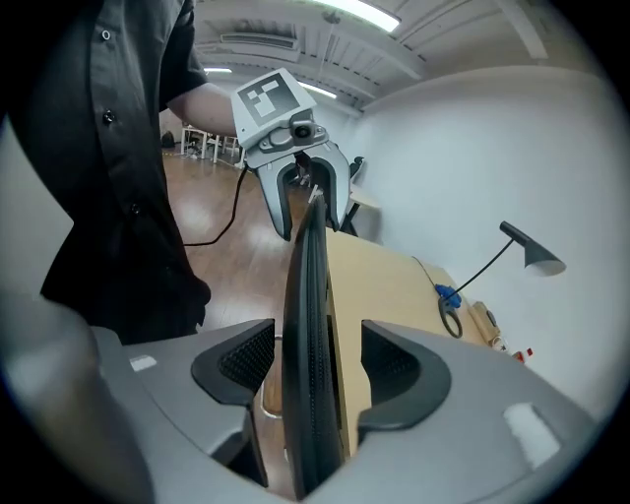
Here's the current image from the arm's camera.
what depth is pixel x=217, y=189 at
Tell me briefly.

Pixel x=217, y=189 appears at a camera distance of 200.4cm.

Which is further into the scene, pixel x=269, y=287 or pixel x=337, y=187? Tell me briefly.

From the camera's viewpoint, the farther of pixel x=269, y=287 and pixel x=337, y=187 is pixel x=269, y=287.

Pixel x=200, y=273 — depth? Tell me briefly.

Pixel x=200, y=273 sits 100.2cm from the camera.

Depth of pixel x=221, y=163 from the viewer? Tell me briefly.

The range from the camera to pixel x=221, y=163 is 291.6cm.

Please verify whether the lens is less than 500cm from pixel x=390, y=162. Answer yes or no.

Yes.

